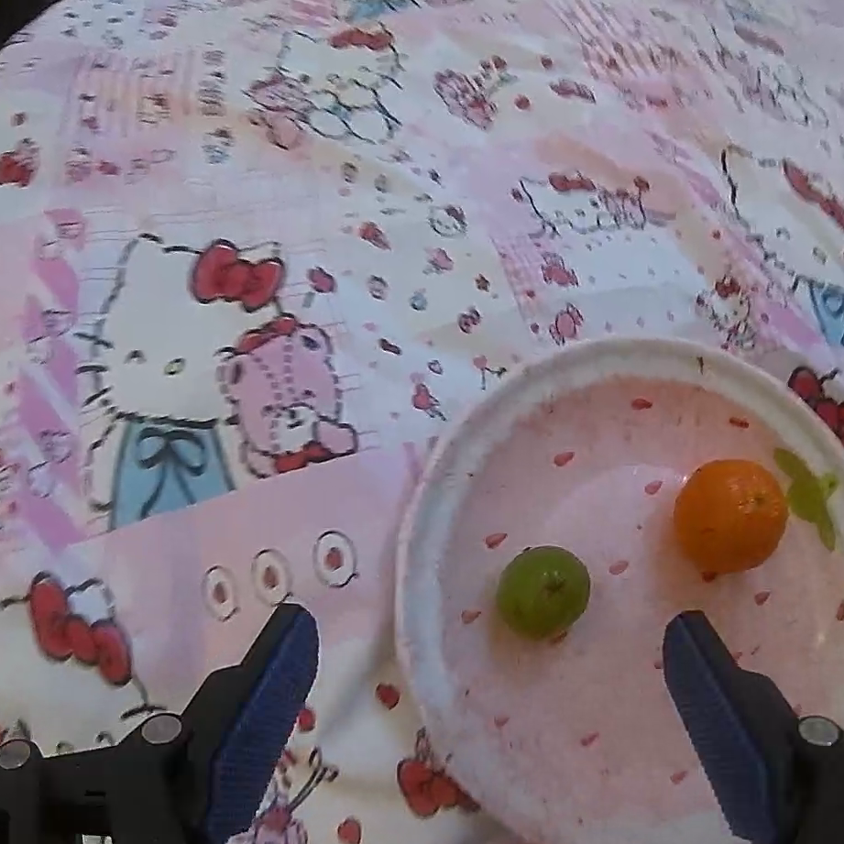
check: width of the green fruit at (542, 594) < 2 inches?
yes
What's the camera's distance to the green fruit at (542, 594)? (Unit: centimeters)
17.7 centimeters
